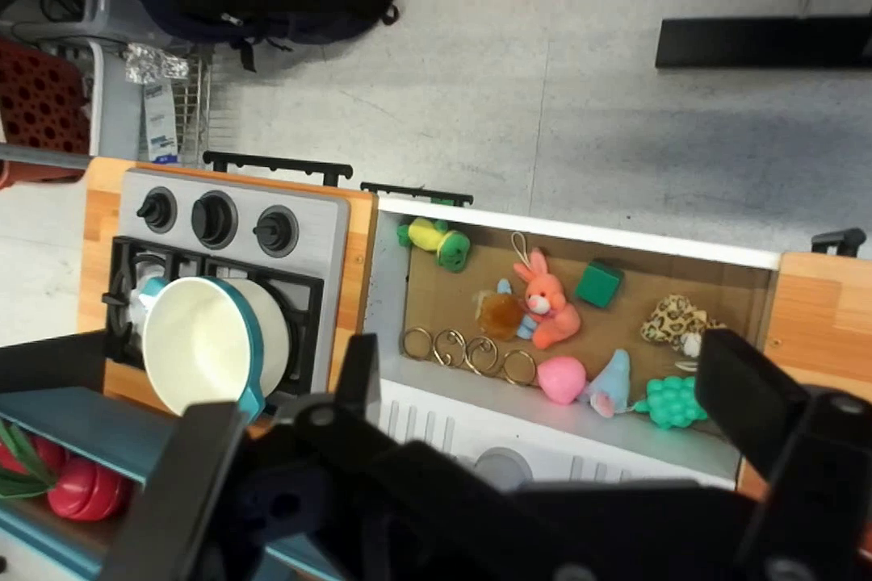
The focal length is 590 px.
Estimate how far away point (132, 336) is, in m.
0.653
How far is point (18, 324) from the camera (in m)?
1.804
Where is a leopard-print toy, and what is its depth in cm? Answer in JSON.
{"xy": [677, 323], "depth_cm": 50.0}
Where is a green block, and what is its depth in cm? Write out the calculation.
Pixel: (601, 277)
Opposite edges: (591, 302), (607, 266)
Size in pixels = sqrt((607 - 591)**2 + (302 - 266)**2) = 39 px
Actual size ~ 3.5 cm
Depth = focal length * actual size / size in pixels = 590 * 3.5 / 39 = 52.9 cm
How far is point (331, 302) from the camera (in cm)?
55.4
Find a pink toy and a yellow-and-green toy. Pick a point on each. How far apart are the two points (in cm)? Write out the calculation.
Pink toy: pixel (562, 372), depth ~ 53.9 cm
Yellow-and-green toy: pixel (425, 232), depth ~ 57.8 cm
Difference across the image ~ 18.2 cm
Depth difference = 57.8 - 53.9 = 3.9 cm
Straight-line distance = sqrt(difference across the image**2 + depth difference**2) = sqrt(18.2**2 + 3.9**2) = 18.6 cm
